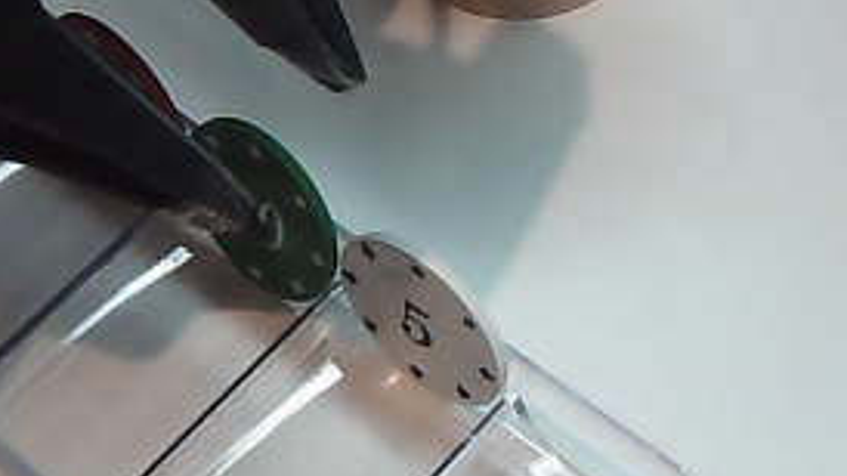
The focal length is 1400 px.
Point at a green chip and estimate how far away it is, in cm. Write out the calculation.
Position in the image: (285, 255)
Edges: (217, 117), (307, 297)
Span in pixels = √((307 - 217)² + (297 - 117)²) = 201 px
True span ≈ 3.8 cm
Distance = focal length · true span / span in pixels = 1400 · 3.8 / 201 = 26.5 cm
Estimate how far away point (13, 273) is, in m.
0.29
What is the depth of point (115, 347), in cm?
28.1
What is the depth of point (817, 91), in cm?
29.0
